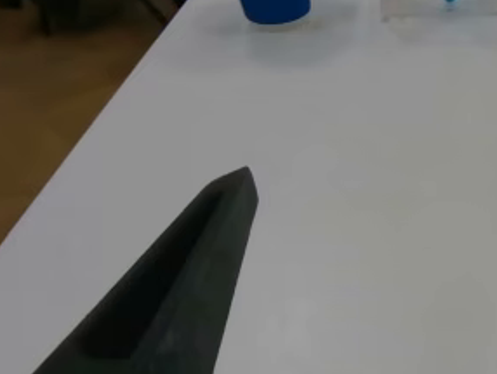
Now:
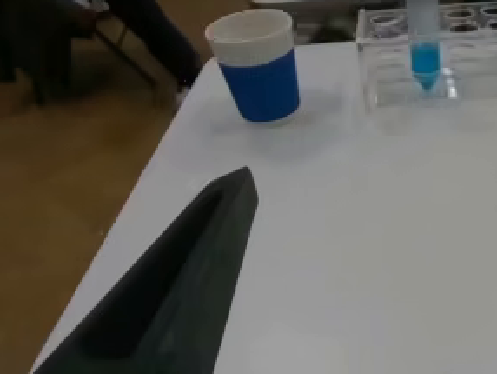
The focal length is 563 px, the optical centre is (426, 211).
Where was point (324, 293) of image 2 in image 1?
[325, 194]
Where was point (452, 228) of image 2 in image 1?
[471, 139]
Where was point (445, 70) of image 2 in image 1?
out of view
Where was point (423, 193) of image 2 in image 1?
[440, 103]
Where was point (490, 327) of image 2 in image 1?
out of view
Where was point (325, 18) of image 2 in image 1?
out of view
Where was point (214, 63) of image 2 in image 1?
out of view
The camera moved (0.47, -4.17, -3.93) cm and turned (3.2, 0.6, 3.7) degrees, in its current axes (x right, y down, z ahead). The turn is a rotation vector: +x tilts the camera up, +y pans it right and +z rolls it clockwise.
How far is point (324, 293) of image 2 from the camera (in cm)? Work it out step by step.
In image 1: (325, 194)
Lens distortion: small
Without the rotation = (325, 194) rotated by (-3.2, -0.6, -3.7) degrees = (319, 232)
Parallax in y = 232 - 293 = -61 px
Pixels from centre = 232 - 211 = 21 px
Depth = (focal length * move down - pixels from centre * move ahead) / parallax = (563 * (-4.17) - 21 * (-3.93)) / (-61) = (-2347.71 - (-82.53)) / (-61) = -2265.18 / (-61) = 37.1 cm
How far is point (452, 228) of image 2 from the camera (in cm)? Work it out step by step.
In image 1: (471, 139)
Lens distortion: small
Without the rotation = (471, 139) rotated by (-3.2, -0.6, -3.7) degrees = (461, 168)
Parallax in y = 168 - 228 = -60 px
Pixels from centre = 168 - 211 = -43 px
Depth = (focal length * move down - pixels from centre * move ahead) / parallax = (563 * (-4.17) - (-43) * (-3.93)) / (-60) = (-2347.71 - 168.99) / (-60) = -2516.7 / (-60) = 41.9 cm
